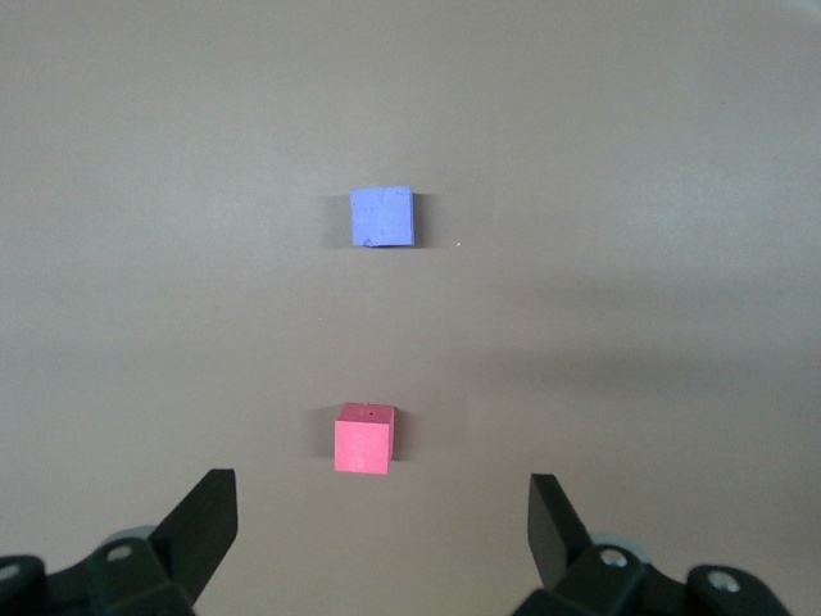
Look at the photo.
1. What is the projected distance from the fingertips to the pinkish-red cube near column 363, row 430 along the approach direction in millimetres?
374
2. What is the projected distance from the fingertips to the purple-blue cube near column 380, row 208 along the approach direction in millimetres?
359
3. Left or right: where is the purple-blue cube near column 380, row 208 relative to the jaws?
left
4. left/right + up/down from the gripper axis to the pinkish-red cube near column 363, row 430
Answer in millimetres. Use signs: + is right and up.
[-46, -99]
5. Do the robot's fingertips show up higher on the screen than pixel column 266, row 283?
no
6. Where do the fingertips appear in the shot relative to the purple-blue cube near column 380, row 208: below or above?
below
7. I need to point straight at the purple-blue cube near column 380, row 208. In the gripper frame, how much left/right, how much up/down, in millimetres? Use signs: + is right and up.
[-25, 139]
